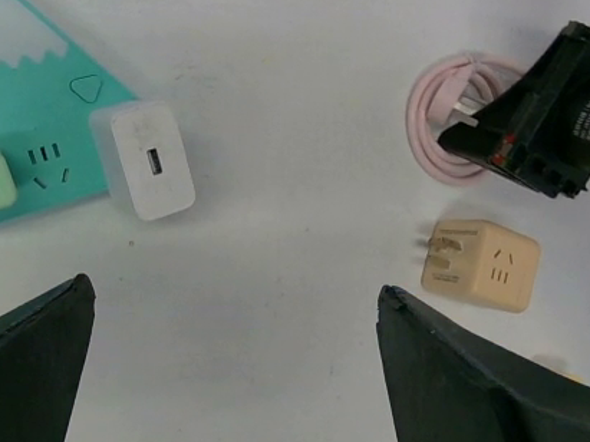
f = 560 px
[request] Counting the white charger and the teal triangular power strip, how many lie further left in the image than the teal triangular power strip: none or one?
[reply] none
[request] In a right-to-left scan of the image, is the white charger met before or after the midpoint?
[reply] after
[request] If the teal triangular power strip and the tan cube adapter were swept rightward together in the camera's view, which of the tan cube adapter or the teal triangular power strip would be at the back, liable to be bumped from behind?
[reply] the teal triangular power strip
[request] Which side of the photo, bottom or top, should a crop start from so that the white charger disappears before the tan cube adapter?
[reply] top
